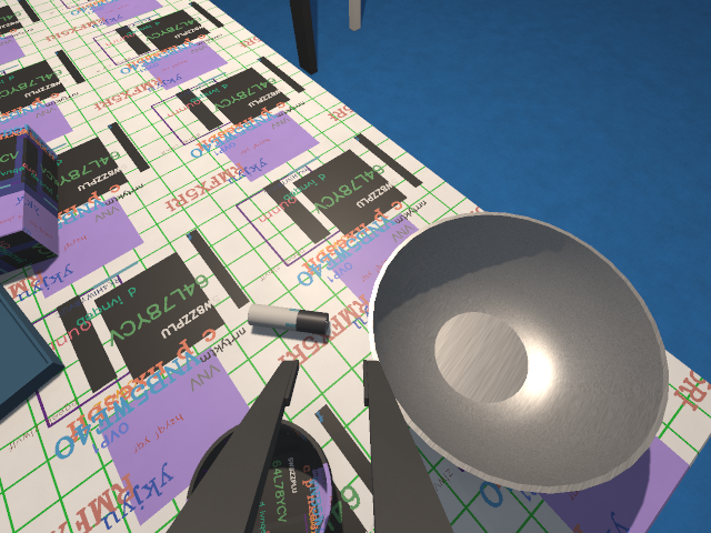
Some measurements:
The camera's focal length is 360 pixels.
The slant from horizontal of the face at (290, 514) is 0°.
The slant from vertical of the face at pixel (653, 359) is 10°.
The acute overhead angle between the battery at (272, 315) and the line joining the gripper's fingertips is 8°.
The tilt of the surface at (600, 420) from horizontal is 60°.
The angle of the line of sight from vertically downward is 30°.
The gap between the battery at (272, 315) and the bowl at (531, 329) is 50mm.
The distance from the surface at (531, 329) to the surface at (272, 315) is 212mm.
